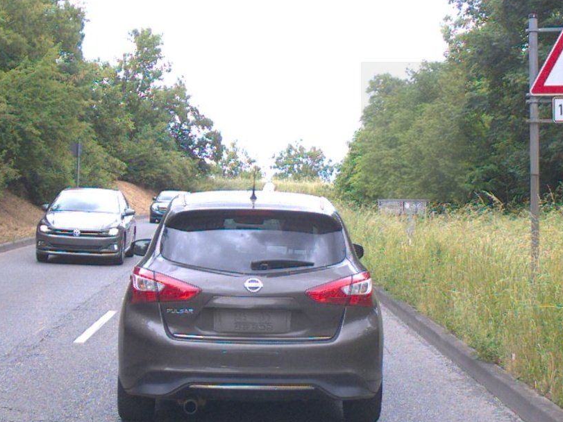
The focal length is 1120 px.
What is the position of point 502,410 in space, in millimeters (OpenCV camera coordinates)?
(1597, 1377, 8135)

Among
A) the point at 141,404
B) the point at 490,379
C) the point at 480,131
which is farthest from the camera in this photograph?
the point at 480,131

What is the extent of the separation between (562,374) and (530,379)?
732 millimetres

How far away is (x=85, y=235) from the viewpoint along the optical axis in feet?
73.3

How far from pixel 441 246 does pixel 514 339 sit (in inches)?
240

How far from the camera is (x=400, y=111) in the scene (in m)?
22.2

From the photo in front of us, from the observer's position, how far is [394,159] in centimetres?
2218

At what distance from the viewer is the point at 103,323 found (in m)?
13.0

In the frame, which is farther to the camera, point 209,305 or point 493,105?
point 493,105

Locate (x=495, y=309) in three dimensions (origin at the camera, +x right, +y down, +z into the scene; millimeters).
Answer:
(1897, 836, 9962)

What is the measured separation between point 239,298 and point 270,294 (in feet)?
0.64

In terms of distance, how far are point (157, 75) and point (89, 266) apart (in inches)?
2311

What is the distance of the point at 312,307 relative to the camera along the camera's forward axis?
7028 millimetres

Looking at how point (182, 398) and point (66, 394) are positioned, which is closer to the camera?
point (182, 398)

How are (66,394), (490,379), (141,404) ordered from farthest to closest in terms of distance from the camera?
1. (490,379)
2. (66,394)
3. (141,404)

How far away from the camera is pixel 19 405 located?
804 cm

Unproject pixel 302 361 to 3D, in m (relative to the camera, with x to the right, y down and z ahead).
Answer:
(0.13, 0.88, 6.89)

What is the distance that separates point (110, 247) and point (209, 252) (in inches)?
623

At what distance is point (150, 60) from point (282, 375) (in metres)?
73.6

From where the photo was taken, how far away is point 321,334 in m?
6.97

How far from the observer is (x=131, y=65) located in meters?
76.8

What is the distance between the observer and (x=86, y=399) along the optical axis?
830 centimetres
